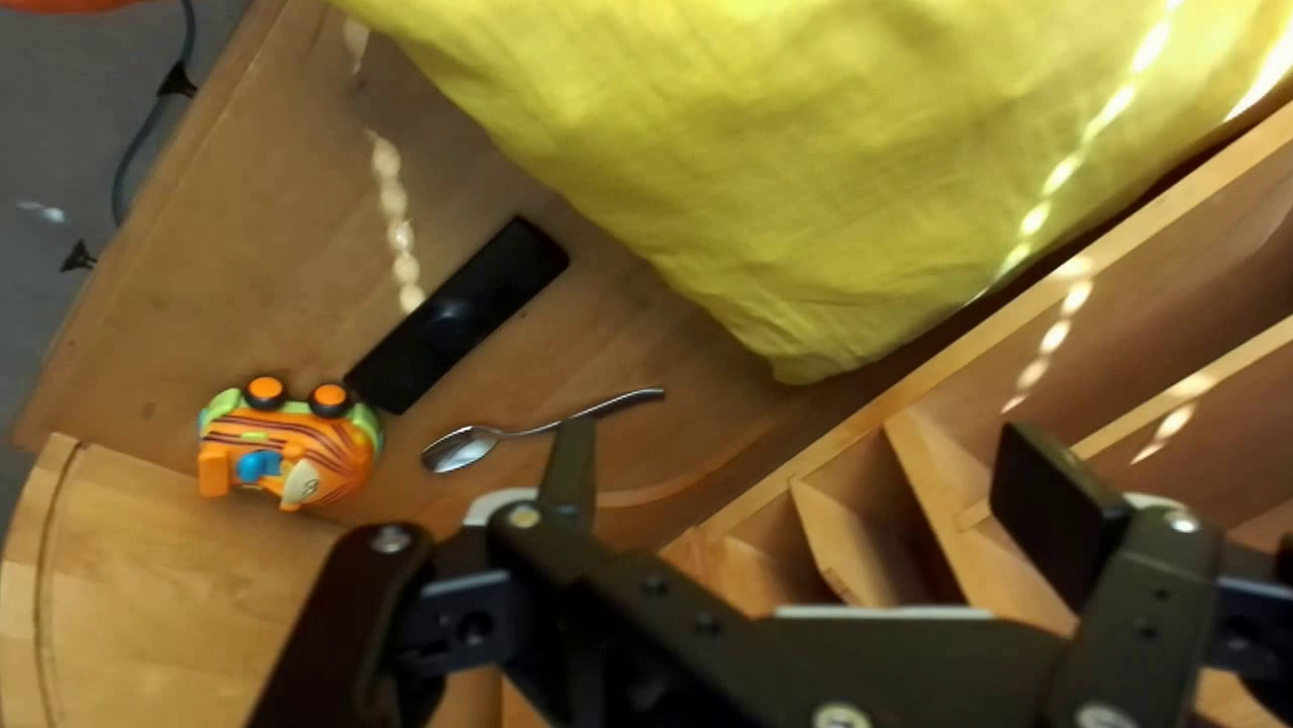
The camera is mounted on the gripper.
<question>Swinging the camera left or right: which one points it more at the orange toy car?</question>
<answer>Left.</answer>
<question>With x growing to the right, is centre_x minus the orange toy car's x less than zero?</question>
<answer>No.</answer>
